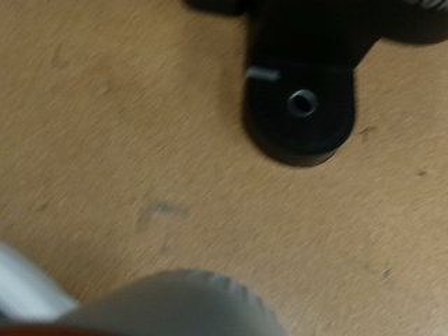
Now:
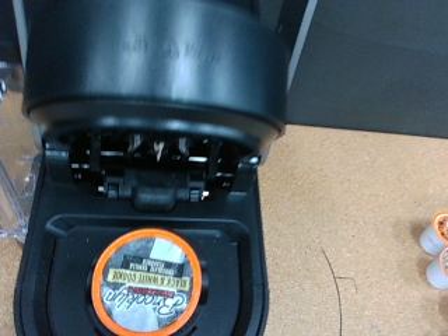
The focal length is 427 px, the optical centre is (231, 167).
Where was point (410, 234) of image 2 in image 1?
out of view
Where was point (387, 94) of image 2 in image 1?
out of view
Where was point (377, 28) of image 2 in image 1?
out of view
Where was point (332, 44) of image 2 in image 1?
out of view
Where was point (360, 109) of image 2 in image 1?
out of view
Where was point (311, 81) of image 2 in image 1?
out of view
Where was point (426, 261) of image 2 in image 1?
out of view
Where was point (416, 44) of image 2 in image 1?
out of view
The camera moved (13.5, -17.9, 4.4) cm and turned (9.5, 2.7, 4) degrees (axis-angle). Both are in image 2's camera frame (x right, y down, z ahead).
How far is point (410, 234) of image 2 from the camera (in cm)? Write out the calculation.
Same point in image 1: out of view, so can't triangulate
Depth by eye ~ 57.7 cm
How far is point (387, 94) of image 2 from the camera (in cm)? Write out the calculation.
Same point in image 1: out of view, so can't triangulate
Depth by eye ~ 57.0 cm
